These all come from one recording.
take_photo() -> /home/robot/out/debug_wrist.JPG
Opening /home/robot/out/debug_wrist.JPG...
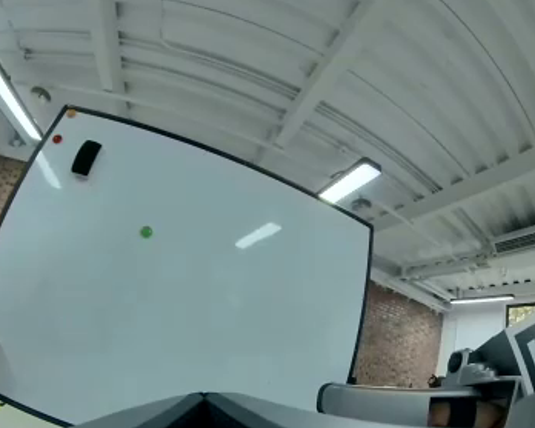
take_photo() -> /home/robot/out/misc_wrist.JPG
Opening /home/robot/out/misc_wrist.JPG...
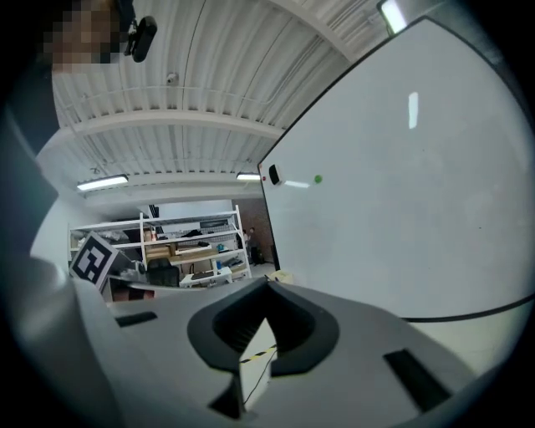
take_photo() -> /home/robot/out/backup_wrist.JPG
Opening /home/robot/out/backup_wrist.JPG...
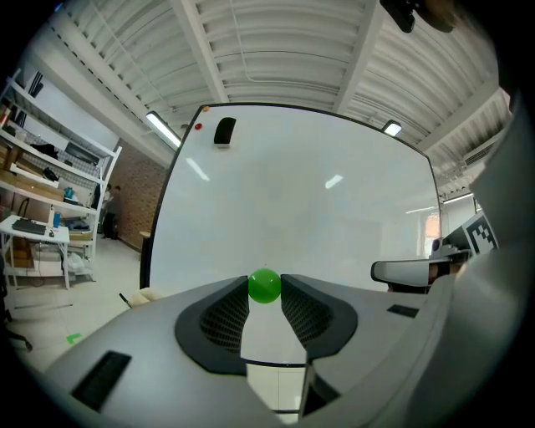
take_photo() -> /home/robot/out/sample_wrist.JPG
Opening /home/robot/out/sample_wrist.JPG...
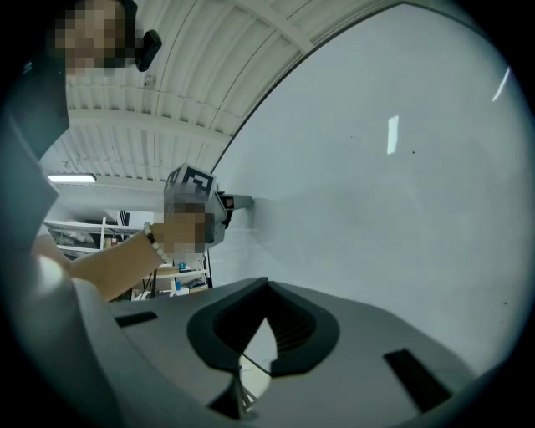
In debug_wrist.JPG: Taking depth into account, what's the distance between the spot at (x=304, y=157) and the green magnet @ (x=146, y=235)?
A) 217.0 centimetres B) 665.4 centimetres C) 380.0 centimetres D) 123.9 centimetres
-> A
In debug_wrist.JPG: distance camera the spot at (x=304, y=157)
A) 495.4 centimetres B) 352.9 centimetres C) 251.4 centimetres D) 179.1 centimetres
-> C
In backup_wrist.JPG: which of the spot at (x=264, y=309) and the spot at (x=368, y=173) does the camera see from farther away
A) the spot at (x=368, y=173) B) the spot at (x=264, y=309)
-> A
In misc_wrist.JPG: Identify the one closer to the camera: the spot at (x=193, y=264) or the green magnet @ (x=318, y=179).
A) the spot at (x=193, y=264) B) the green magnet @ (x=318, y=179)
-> B
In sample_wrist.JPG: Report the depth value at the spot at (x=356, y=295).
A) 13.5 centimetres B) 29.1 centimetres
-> A
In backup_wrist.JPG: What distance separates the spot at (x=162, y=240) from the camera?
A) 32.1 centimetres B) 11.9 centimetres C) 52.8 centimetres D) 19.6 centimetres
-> A
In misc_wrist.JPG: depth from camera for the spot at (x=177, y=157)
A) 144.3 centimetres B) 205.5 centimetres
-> B
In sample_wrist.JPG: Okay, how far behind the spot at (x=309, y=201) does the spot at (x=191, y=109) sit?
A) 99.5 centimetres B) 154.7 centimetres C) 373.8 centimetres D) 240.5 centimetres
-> A
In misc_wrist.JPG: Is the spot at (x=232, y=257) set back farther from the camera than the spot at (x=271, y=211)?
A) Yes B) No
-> A
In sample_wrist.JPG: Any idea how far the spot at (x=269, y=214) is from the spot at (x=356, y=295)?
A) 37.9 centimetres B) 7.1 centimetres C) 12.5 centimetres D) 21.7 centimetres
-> D
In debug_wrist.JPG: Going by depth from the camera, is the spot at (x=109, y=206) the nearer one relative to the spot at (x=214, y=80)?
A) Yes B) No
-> A
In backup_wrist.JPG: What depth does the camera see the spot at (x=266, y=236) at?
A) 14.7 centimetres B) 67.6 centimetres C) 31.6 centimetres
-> C
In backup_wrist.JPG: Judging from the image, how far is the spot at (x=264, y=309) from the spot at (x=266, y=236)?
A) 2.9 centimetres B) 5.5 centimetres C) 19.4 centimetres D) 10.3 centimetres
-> C
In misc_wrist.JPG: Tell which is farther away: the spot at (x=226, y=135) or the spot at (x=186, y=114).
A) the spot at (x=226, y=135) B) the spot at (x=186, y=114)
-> A
